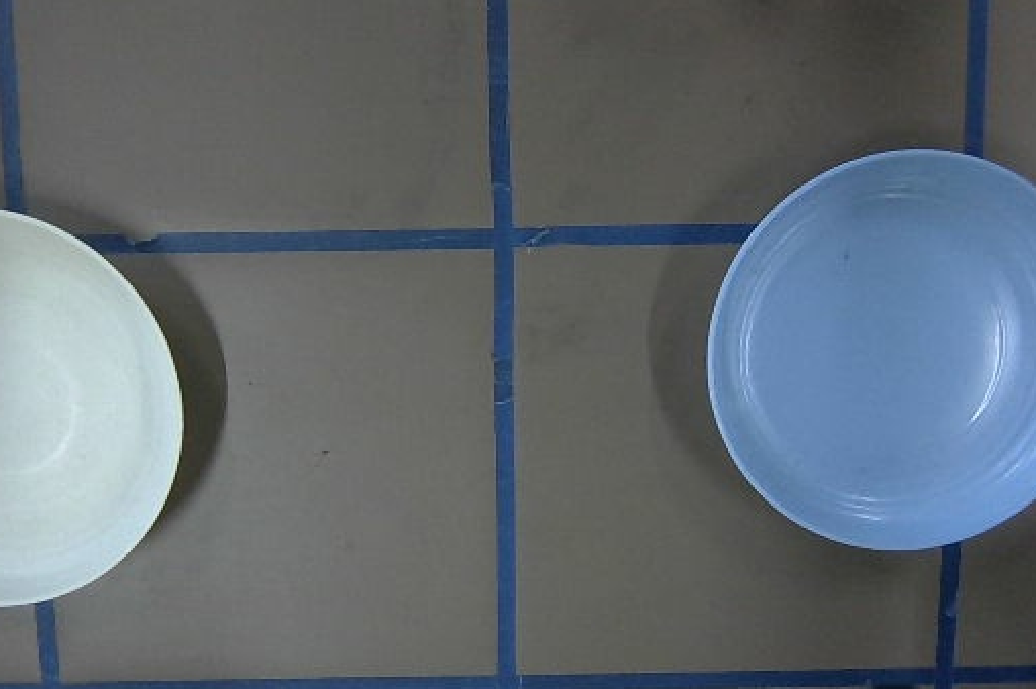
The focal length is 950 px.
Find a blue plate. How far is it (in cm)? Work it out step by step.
Position in the image: (908, 347)
Edge pixels: (908, 151), (908, 549)
Size in pixels = 549 − 151 = 398 px
Real size ≈ 19.9 cm
Distance from the camera = focal length × real size ÷ size in pixels = 950 × 19.9 ÷ 398 = 47.5 cm
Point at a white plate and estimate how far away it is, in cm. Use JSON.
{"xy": [11, 394], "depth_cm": 48.9}
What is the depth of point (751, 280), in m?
0.47
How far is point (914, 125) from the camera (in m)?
0.48
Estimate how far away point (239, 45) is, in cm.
47.3
